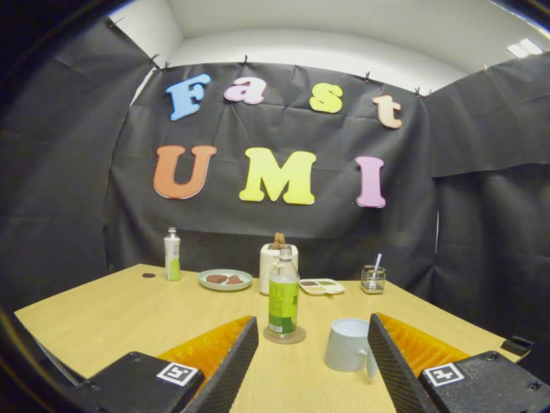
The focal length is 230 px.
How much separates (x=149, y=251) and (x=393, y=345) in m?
1.12

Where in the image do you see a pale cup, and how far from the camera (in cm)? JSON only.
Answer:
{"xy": [349, 345], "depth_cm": 26.2}

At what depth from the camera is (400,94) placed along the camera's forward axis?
1.15 metres

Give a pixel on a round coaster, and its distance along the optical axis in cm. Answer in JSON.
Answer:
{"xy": [285, 335], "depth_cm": 38.8}

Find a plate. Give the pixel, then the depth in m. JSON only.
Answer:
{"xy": [225, 279], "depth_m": 0.807}

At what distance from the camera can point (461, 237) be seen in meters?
0.82

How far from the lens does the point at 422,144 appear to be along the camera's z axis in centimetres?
109.6

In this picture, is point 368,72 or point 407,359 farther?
point 368,72

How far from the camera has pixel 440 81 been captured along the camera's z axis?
1.18 meters

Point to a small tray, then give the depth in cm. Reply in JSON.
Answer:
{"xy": [322, 286], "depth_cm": 73.8}

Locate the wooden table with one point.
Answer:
[122,315]

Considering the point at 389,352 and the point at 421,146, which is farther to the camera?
the point at 421,146

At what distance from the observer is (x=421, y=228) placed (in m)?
1.01

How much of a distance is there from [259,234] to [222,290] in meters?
0.38

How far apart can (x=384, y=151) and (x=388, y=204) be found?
0.34m

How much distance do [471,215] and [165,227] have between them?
1.47 m

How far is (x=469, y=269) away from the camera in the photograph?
727 mm

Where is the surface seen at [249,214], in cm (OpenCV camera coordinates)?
(-11.7, 4.0, 102.6)

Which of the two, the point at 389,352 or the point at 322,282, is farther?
the point at 322,282

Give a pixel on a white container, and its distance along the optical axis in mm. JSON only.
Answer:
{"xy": [277, 266], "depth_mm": 443}

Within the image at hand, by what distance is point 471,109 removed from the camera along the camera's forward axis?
747 mm

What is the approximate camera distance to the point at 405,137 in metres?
1.09

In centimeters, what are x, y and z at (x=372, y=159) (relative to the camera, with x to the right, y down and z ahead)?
(49.6, -29.1, 107.7)
